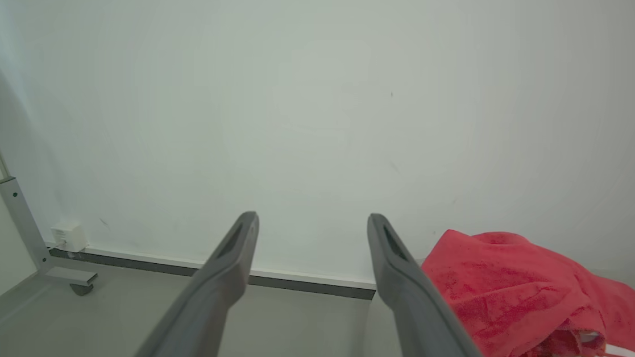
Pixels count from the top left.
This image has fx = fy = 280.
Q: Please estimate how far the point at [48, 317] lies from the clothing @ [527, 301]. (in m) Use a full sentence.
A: The 3D distance between the point at [48, 317] and the clothing @ [527, 301] comes to 1.116 metres.
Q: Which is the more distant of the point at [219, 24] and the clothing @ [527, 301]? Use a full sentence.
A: In this photo, of the point at [219, 24] and the clothing @ [527, 301], the more distant one is the point at [219, 24].
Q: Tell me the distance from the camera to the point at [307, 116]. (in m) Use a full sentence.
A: The range from the camera to the point at [307, 116] is 0.663 metres.
